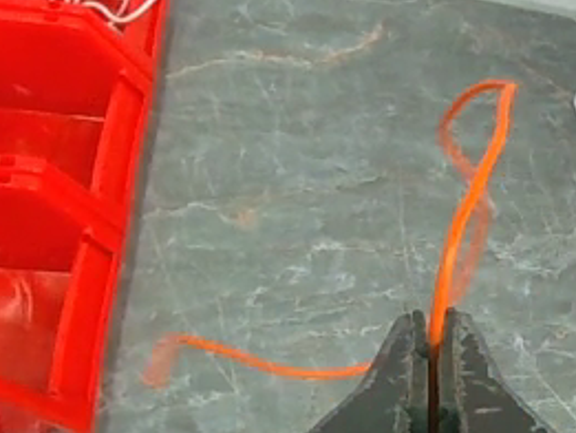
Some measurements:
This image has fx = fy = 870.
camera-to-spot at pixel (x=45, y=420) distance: 16.9 inches
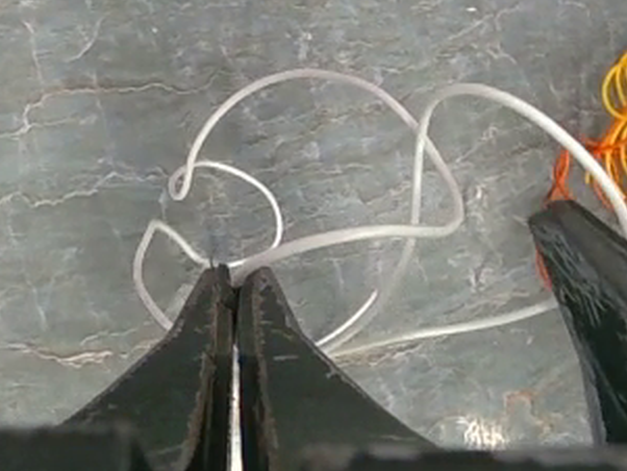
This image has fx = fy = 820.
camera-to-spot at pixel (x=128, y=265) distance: 11.3 inches
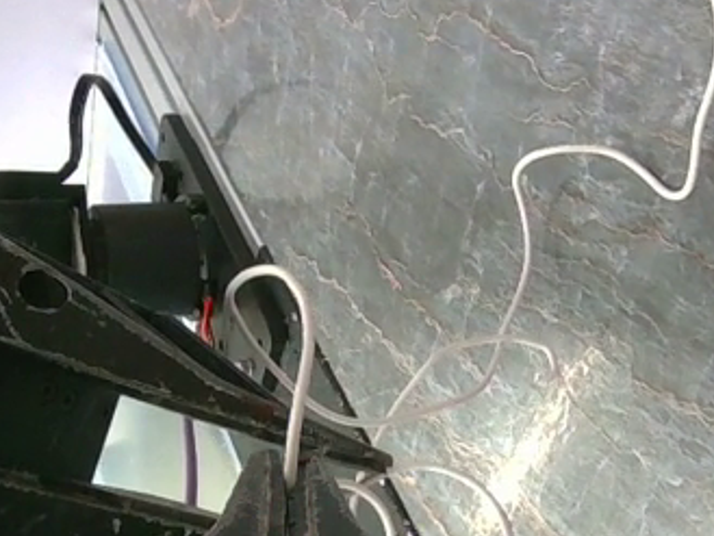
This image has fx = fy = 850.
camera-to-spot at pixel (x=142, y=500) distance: 6.7 inches
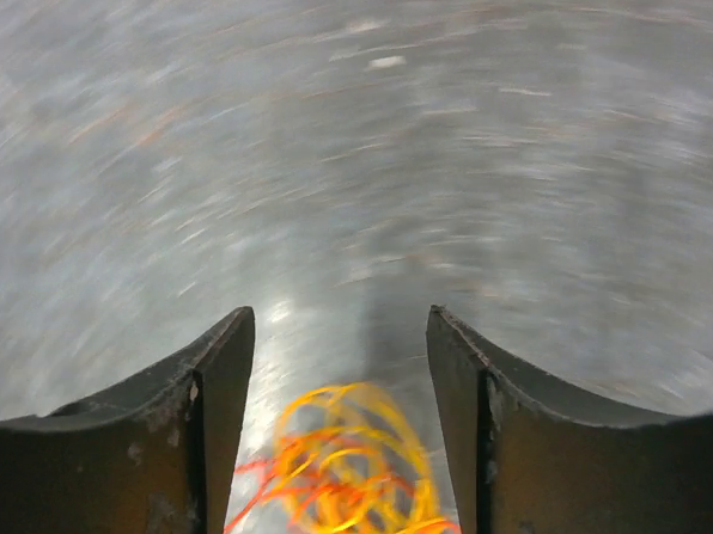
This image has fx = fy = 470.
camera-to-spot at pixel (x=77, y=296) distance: 9.8 inches
